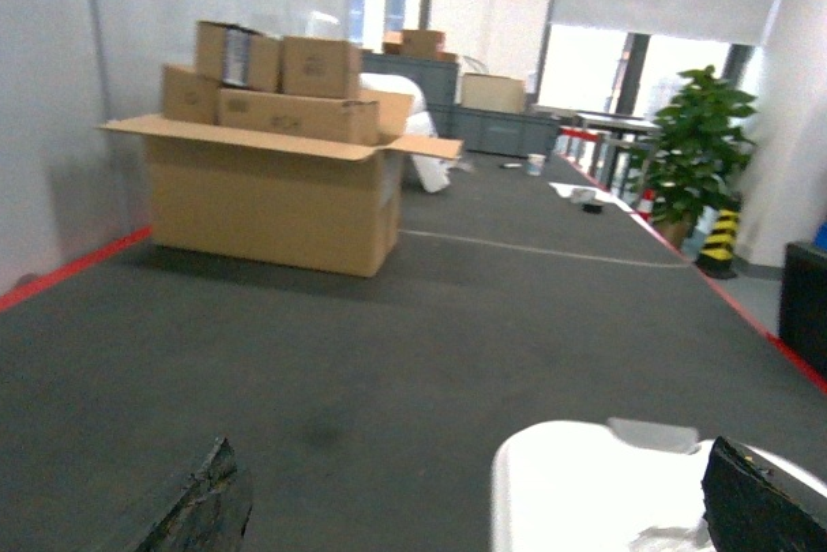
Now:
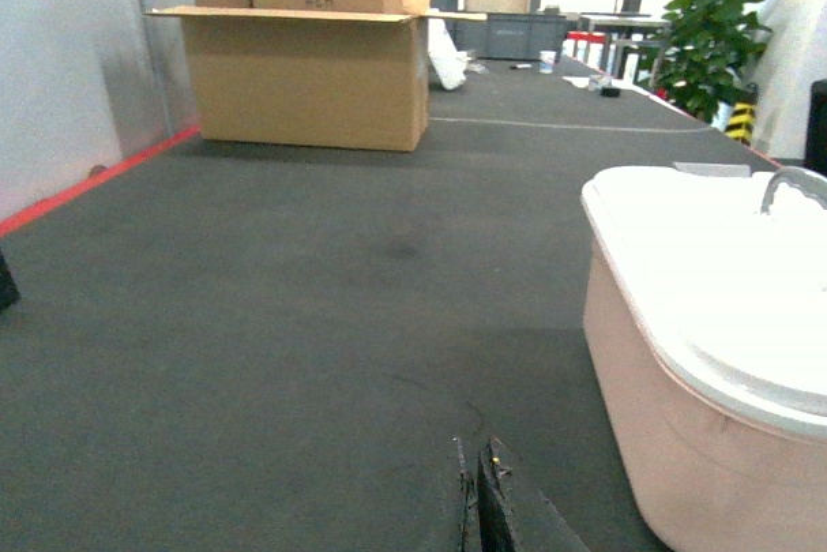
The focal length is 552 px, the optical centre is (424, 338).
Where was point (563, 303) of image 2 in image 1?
[485, 535]
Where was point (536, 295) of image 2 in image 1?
[457, 519]
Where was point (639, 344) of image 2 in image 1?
out of view
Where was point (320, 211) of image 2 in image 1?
[248, 363]
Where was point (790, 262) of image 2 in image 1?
out of view
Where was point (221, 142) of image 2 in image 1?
[172, 249]
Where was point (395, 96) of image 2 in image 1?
[356, 223]
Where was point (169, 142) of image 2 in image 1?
[117, 245]
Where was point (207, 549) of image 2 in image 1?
out of view
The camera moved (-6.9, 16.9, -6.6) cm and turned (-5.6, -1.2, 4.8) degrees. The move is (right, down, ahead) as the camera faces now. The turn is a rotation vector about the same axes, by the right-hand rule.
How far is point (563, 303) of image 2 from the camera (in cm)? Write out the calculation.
In image 1: (485, 535)
Lens distortion: small
Corrected for the turn = (485, 535) rotated by (5.6, 1.2, -4.8) degrees = (508, 471)
Disparity in y = 471 − 303 = 168 px
Pixels from centre = 471 − 338 = 133 px
Depth = (focal length × move down − pixels from centre × move ahead) / disparity = (552 × 16.9 − 133 × (-6.6)) / 168 = (9328.8 − (-877.8)) / 168 = 10206.6 / 168 = 60.8 cm
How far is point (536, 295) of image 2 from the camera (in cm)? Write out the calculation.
In image 1: (457, 519)
Lens distortion: small
Corrected for the turn = (457, 519) rotated by (5.6, 1.2, -4.8) degrees = (480, 457)
Disparity in y = 457 − 295 = 162 px
Pixels from centre = 457 − 338 = 119 px
Depth = (focal length × move down − pixels from centre × move ahead) / disparity = (552 × 16.9 − 119 × (-6.6)) / 162 = (9328.8 − (-785.4)) / 162 = 10114.2 / 162 = 62.4 cm
